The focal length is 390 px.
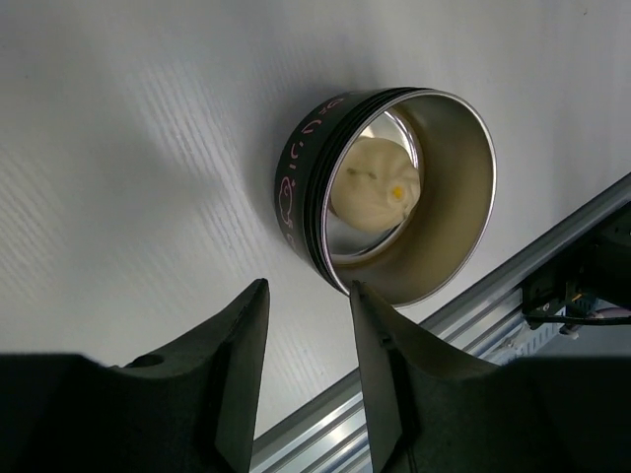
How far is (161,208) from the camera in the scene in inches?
7.95

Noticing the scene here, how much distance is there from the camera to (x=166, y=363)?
0.07 meters

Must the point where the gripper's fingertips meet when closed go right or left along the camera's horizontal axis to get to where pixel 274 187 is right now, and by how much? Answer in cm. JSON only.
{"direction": "left", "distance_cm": 2.3}

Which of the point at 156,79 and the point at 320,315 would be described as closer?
the point at 156,79

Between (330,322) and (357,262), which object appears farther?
(330,322)

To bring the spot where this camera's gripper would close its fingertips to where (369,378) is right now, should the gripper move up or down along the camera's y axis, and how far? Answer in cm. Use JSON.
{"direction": "down", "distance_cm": 1.8}

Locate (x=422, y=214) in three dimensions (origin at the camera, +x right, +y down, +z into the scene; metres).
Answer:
(0.073, -0.018, 0.267)

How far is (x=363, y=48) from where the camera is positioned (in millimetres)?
228

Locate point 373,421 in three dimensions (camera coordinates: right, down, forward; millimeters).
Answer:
(14, 46, 97)

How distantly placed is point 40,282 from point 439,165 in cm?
23.5

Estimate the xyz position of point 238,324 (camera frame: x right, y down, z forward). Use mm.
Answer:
(-20, 21, 97)

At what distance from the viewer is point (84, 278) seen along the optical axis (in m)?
0.19

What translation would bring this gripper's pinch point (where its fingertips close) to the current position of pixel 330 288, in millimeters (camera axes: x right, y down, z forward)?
(12, 15, 124)

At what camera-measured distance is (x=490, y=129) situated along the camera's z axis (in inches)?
11.84

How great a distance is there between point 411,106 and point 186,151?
0.423ft

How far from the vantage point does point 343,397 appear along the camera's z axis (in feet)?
1.04

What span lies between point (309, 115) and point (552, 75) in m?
0.23

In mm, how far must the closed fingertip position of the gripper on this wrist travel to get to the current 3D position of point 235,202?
93

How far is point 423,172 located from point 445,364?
0.694ft

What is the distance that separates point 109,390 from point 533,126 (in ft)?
1.21

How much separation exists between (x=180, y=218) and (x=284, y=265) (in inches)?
2.86

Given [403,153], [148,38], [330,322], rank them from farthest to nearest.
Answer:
1. [330,322]
2. [403,153]
3. [148,38]

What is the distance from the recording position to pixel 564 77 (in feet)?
1.06

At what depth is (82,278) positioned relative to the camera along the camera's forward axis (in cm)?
19.4

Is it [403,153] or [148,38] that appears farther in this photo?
[403,153]

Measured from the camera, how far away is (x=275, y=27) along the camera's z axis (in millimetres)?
200

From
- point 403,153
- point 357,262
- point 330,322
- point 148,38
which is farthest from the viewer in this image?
point 330,322
